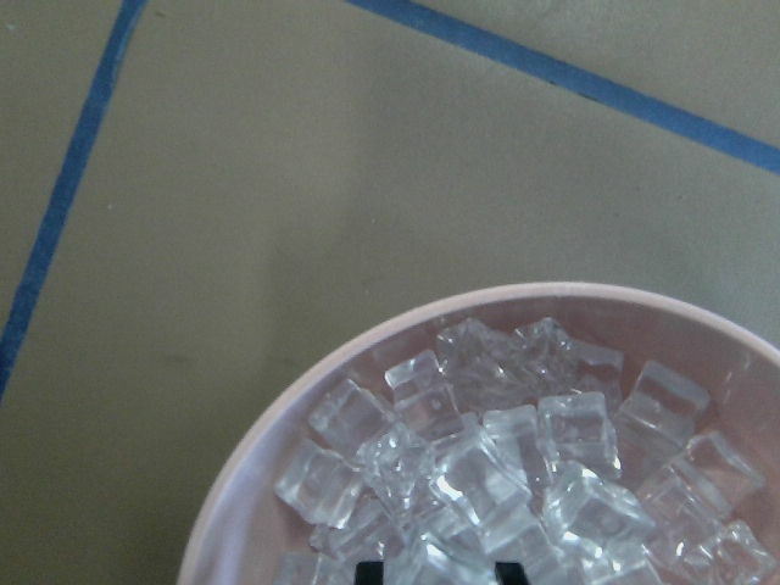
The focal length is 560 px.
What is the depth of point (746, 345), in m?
0.144
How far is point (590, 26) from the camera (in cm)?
23.5
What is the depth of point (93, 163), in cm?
23.9
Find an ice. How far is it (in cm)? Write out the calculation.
Position in the image: (318, 484)
Endpoints: (288, 466), (352, 506)
Size in pixels = sqrt((352 - 288)^2 + (506 - 466)^2) = 75 px
Actual size: about 2.7 cm
Depth = focal length * actual size / size in pixels = 560 * 2.7 / 75 = 20.2 cm
